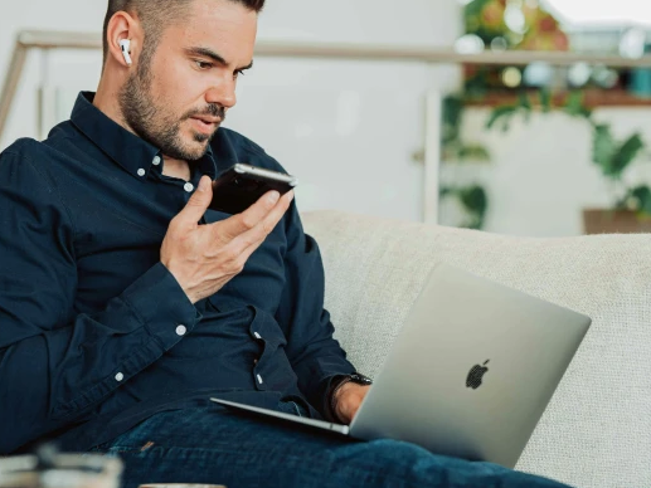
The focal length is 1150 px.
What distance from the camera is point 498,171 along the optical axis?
4223 mm

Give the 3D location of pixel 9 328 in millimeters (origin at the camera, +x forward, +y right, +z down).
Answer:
(1449, -393, 106)

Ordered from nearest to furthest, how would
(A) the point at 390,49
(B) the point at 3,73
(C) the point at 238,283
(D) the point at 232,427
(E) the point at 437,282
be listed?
(E) the point at 437,282
(D) the point at 232,427
(C) the point at 238,283
(A) the point at 390,49
(B) the point at 3,73

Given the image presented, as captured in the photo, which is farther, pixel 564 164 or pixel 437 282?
pixel 564 164

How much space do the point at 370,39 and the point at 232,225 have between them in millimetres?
4420

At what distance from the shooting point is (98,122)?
1.71 m

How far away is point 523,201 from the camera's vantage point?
163 inches

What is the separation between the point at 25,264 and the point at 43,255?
33 millimetres

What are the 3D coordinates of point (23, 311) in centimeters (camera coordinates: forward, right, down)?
(147, -38, 8)

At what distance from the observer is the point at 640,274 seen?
1.55 meters

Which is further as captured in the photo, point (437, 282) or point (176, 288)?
point (176, 288)

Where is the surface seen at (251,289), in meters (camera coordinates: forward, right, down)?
(1.75, -0.11, 0.07)

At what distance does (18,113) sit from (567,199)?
2.47 meters

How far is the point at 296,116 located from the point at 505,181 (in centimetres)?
80

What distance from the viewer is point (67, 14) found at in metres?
5.19

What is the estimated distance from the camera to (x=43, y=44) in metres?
3.04

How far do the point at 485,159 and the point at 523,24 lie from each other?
139 centimetres

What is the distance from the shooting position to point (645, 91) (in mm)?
6080

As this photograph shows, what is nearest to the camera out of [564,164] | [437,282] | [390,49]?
[437,282]

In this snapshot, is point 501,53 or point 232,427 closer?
point 232,427

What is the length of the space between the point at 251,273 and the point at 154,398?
279 millimetres

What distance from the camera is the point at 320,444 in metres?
1.28

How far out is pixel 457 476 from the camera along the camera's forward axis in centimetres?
114
